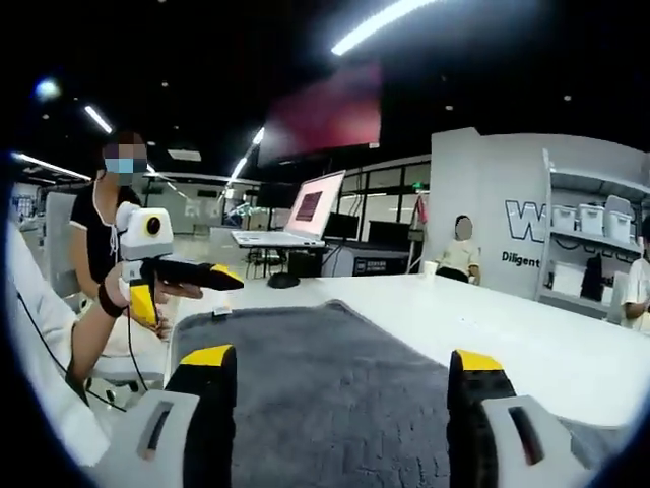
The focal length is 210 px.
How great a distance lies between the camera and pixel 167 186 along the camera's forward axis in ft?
15.056

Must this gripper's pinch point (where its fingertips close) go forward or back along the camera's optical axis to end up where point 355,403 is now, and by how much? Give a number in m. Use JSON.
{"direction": "forward", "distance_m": 0.056}

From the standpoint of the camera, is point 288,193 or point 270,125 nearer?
point 270,125

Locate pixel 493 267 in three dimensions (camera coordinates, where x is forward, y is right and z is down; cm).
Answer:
(211.6, 189.9, 16.8)

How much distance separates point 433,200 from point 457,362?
293.0cm

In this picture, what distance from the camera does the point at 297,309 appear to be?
1.364 ft

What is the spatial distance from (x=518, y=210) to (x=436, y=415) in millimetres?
2723

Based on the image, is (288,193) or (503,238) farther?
(288,193)

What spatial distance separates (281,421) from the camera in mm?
144

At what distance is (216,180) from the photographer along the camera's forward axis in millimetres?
5464

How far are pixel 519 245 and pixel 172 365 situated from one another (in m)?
2.863

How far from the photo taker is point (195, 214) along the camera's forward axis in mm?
5233

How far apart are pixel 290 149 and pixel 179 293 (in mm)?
660

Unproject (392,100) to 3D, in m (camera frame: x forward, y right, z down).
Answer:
(2.171, 0.709, -1.976)

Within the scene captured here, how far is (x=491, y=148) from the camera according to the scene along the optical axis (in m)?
2.029

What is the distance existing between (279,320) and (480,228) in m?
2.711

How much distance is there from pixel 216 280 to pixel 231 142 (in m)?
4.747

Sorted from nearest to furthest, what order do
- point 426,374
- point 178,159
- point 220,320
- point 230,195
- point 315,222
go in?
1. point 426,374
2. point 220,320
3. point 315,222
4. point 178,159
5. point 230,195

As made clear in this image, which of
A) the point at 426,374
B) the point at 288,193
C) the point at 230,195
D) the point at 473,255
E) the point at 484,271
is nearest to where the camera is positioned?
the point at 426,374

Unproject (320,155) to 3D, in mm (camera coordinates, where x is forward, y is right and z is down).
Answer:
(657, -56, -328)

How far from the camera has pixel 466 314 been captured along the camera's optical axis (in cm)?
49.4

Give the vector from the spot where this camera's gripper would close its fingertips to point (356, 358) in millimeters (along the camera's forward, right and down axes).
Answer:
(147, 16, 90)

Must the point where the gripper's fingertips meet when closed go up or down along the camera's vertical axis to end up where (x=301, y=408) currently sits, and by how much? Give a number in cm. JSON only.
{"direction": "down", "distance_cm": 9.4}

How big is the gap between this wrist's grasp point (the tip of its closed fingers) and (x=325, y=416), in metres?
0.105

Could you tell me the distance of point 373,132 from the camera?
1.724ft

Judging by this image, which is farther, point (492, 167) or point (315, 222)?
point (492, 167)

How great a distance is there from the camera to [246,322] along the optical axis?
0.323m
